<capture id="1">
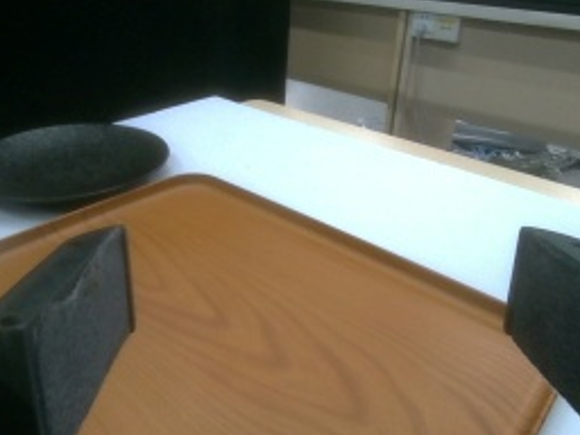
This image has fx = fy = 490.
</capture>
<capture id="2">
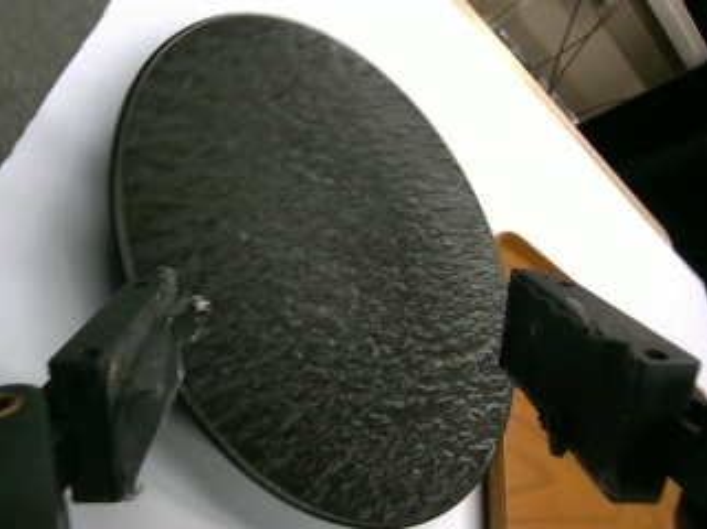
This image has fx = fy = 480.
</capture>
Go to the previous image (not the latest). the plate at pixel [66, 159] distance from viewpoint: 54 cm
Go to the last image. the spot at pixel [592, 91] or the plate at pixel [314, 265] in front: the plate at pixel [314, 265]
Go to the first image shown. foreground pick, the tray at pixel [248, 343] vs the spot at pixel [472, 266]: the tray at pixel [248, 343]
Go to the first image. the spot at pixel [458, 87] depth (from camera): 120 cm
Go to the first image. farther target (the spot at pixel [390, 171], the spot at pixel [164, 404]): the spot at pixel [390, 171]
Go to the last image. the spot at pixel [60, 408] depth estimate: 6 cm
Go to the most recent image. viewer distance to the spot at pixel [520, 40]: 152 cm
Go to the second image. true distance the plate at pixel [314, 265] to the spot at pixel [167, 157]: 7 cm
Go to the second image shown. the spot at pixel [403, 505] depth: 17 cm
